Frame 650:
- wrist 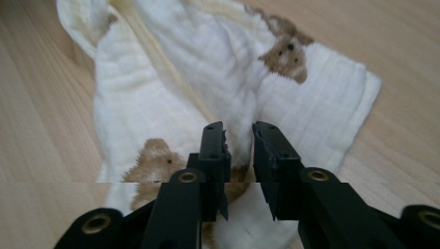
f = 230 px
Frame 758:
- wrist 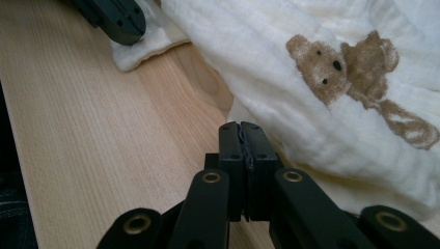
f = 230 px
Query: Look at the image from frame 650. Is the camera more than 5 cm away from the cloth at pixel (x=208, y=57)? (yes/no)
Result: yes
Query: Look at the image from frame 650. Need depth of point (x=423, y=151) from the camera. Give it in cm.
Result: From the look of it, point (x=423, y=151) is 13.2 cm from the camera.
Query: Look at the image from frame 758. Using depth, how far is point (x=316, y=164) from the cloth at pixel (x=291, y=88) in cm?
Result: As the crow flies, point (x=316, y=164) to the cloth at pixel (x=291, y=88) is 3.6 cm.
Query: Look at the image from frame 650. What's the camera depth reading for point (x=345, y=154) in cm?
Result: The distance between the camera and point (x=345, y=154) comes out to 13.3 cm.
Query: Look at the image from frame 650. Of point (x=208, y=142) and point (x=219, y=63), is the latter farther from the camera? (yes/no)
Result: yes
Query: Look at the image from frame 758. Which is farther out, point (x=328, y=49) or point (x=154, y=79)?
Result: Of point (x=328, y=49) and point (x=154, y=79), the camera is farther from point (x=154, y=79).
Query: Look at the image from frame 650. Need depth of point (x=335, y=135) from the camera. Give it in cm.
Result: The range from the camera to point (x=335, y=135) is 13.8 cm.
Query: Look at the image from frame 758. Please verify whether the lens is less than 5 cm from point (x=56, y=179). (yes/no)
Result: no
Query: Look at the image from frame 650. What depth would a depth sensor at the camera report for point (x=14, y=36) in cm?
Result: Relative to the camera, point (x=14, y=36) sits at a depth of 19.0 cm.
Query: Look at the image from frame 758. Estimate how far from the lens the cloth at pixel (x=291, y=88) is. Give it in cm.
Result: The distance from the camera to the cloth at pixel (x=291, y=88) is 10.0 cm.
